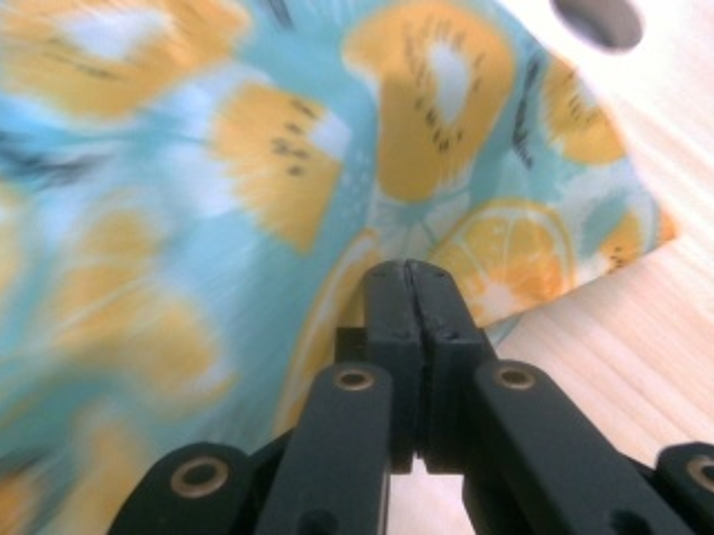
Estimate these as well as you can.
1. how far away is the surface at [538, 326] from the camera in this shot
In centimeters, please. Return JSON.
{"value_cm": 16}
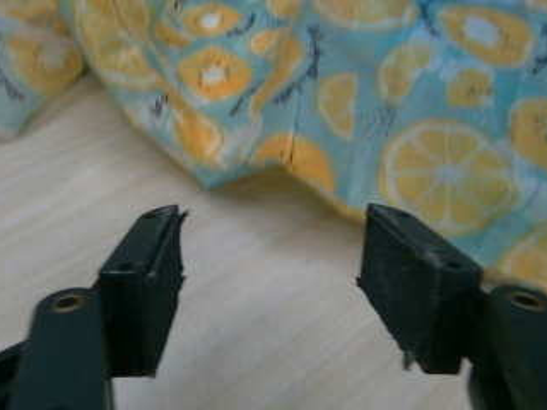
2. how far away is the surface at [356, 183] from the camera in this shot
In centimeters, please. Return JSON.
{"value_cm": 18}
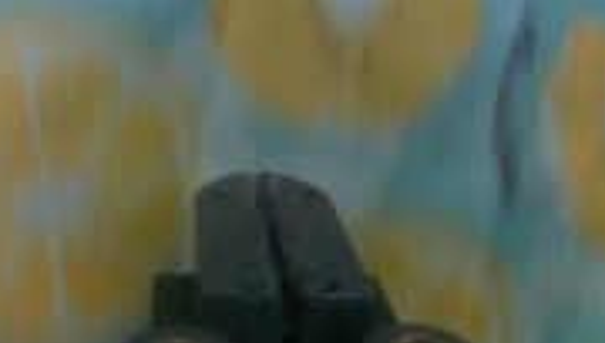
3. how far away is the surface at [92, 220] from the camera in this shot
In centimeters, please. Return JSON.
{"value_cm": 14}
